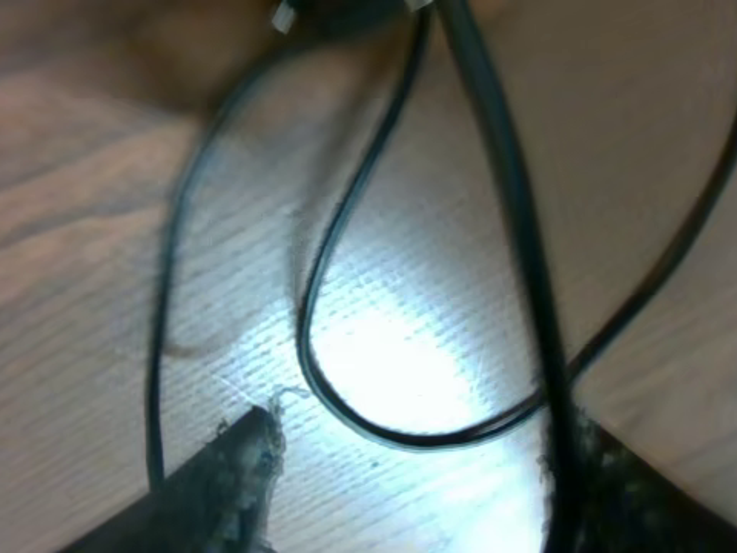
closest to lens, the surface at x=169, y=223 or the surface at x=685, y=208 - The surface at x=169, y=223
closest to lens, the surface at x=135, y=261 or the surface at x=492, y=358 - The surface at x=135, y=261
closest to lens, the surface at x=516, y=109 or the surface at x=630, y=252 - The surface at x=516, y=109
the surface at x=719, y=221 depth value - 7.5 in
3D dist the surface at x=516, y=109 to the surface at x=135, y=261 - 5.2 in
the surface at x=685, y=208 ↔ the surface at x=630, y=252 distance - 1.1 in
